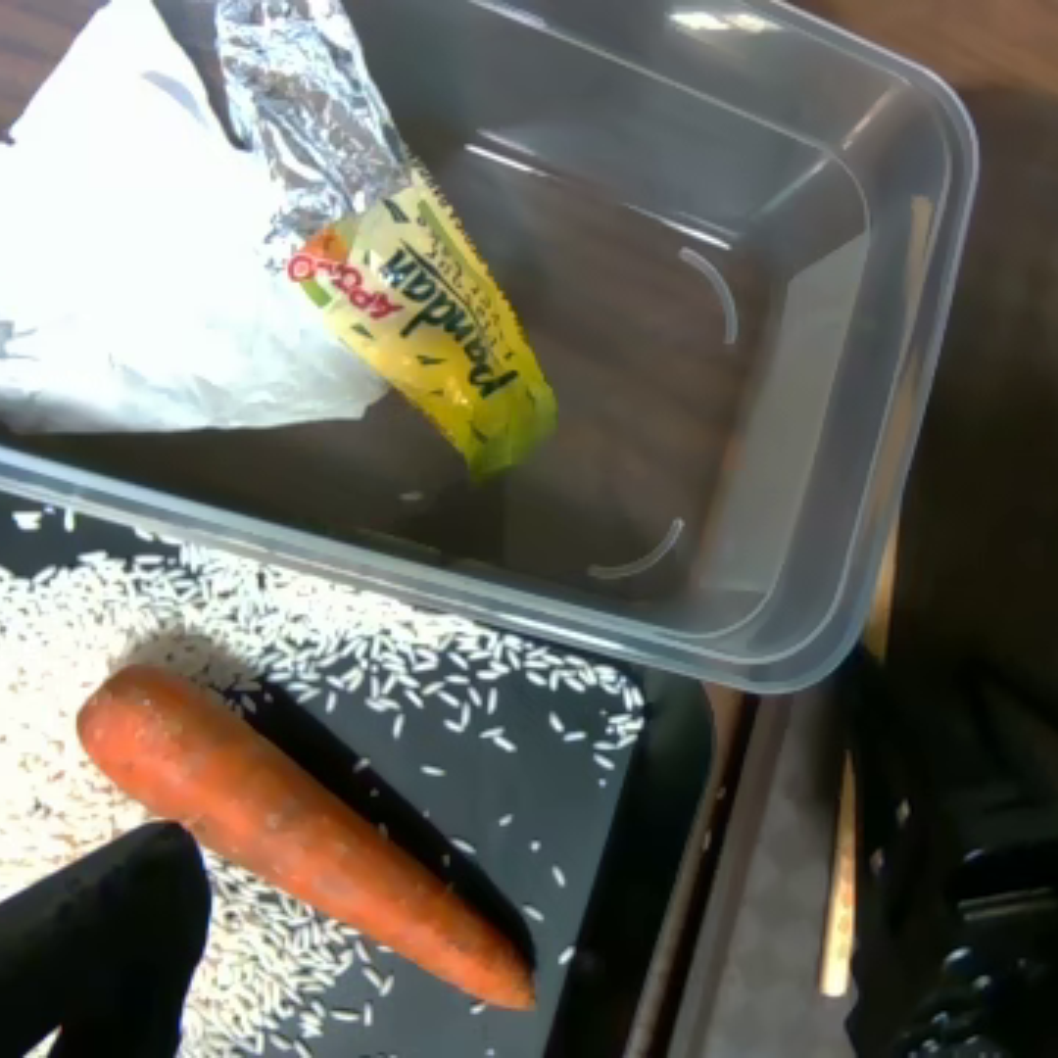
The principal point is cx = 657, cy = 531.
**Relative to the camera, what is the 3D location of the carrot? Give three values in centimeters along the axes x right, y down, z forward.**
(-10.6, 5.7, 22.1)

